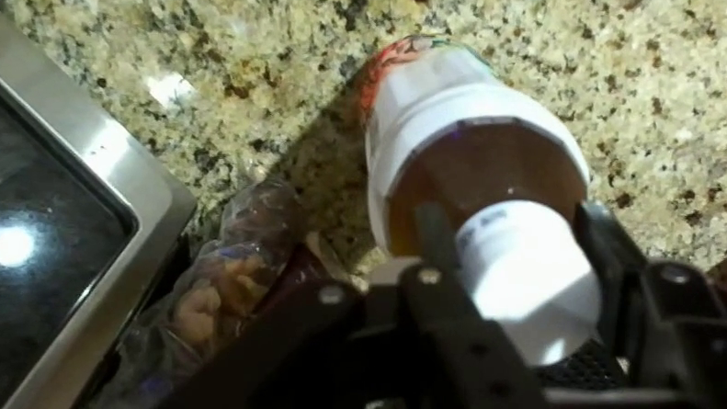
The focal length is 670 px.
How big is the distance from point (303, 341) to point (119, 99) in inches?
10.28

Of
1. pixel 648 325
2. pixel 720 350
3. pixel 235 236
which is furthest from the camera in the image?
pixel 235 236

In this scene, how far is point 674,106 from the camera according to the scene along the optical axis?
1.107 feet

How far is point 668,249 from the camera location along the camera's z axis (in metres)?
0.368

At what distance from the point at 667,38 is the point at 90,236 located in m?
0.276

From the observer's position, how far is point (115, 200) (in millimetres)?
267

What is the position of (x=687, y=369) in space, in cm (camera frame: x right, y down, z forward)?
(4.5, 2.3, 9.3)

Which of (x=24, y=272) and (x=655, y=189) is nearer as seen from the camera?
(x=24, y=272)

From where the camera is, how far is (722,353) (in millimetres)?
95

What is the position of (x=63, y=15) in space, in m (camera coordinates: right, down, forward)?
(-0.140, -0.089, 0.320)

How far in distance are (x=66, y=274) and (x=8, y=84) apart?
3.37 inches

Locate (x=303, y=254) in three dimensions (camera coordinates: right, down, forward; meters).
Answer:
(-0.026, 0.022, 0.303)

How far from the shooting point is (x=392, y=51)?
0.931 ft

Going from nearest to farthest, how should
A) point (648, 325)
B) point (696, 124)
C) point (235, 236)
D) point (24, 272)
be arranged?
1. point (648, 325)
2. point (24, 272)
3. point (235, 236)
4. point (696, 124)

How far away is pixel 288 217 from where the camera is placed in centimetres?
32.1

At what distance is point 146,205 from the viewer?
280 millimetres

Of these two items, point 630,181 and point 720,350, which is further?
point 630,181

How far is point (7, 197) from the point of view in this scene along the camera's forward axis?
226 millimetres

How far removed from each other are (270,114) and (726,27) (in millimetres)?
230

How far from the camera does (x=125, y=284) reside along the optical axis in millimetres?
239

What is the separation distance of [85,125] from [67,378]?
12.5 centimetres

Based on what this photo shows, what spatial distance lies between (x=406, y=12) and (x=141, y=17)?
12.5 cm

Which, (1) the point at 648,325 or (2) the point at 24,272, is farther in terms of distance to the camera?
(2) the point at 24,272
